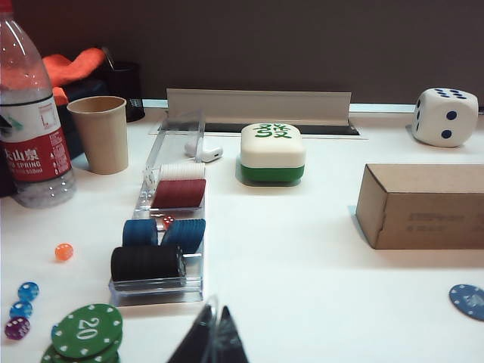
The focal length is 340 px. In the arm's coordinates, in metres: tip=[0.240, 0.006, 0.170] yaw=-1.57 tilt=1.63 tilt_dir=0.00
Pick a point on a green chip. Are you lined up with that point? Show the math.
Green chip: pixel (86, 331)
Spot straight below the gripper: below the picture
Offset right in the picture: about -0.087 m
Offset up in the picture: about 0.074 m
Picture right, in the arm's axes = (cos(yaw), sin(yaw)) = (cos(-1.57), sin(-1.57)) = (0.001, -1.000)
Picture up, in the arm's axes = (-sin(yaw), cos(yaw)) = (1.000, 0.001)
Move = offset right * picture right + offset up * picture up = -0.087 * (0.001, -1.000) + 0.074 * (1.000, 0.001) = (0.074, 0.087) m
Goal = tip + move = (0.240, 0.006) + (0.074, 0.087) = (0.314, 0.093) m
Distance to move = sqrt(0.074^2 + 0.087^2) = 0.114 m
Lined up (within 0.02 m)? 0.114 >= 0.02, so no
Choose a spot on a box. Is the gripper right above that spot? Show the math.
Box: pixel (420, 206)
Spot straight below the gripper: below the picture
Offset right in the picture: about 0.170 m
Offset up in the picture: about 0.220 m
Picture right, in the arm's axes = (cos(yaw), sin(yaw)) = (cos(-1.57), sin(-1.57)) = (0.001, -1.000)
Picture up, in the arm's axes = (-sin(yaw), cos(yaw)) = (1.000, 0.001)
Move = offset right * picture right + offset up * picture up = 0.170 * (0.001, -1.000) + 0.220 * (1.000, 0.001) = (0.220, -0.170) m
Goal = tip + move = (0.240, 0.006) + (0.220, -0.170) = (0.460, -0.164) m
Distance to move = sqrt(0.220^2 + (-0.170)^2) = 0.278 m
Lined up (within 0.02 m)? 0.278 >= 0.02, so no
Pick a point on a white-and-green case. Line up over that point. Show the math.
White-and-green case: pixel (272, 153)
Spot straight below the gripper: below the picture
Offset right in the picture: about 0.035 m
Offset up in the picture: about 0.339 m
Picture right, in the arm's axes = (cos(yaw), sin(yaw)) = (cos(-1.57), sin(-1.57)) = (0.001, -1.000)
Picture up, in the arm's axes = (-sin(yaw), cos(yaw)) = (1.000, 0.001)
Move = offset right * picture right + offset up * picture up = 0.035 * (0.001, -1.000) + 0.339 * (1.000, 0.001) = (0.339, -0.035) m
Goal = tip + move = (0.240, 0.006) + (0.339, -0.035) = (0.579, -0.029) m
Distance to move = sqrt(0.339^2 + (-0.035)^2) = 0.341 m
Lined up to begin with (within 0.02 m)? 0.341 >= 0.02, so no
